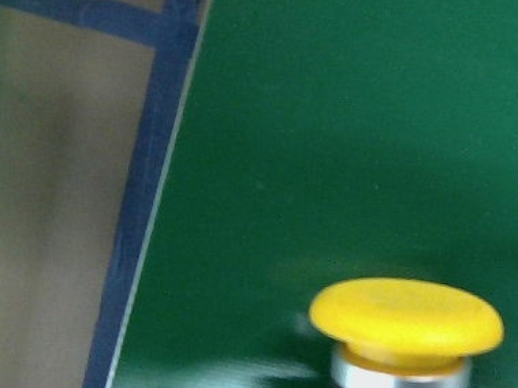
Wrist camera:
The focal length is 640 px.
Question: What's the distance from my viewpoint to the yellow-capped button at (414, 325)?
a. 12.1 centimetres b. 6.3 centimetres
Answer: a

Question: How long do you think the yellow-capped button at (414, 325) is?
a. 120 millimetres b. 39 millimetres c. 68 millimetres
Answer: b

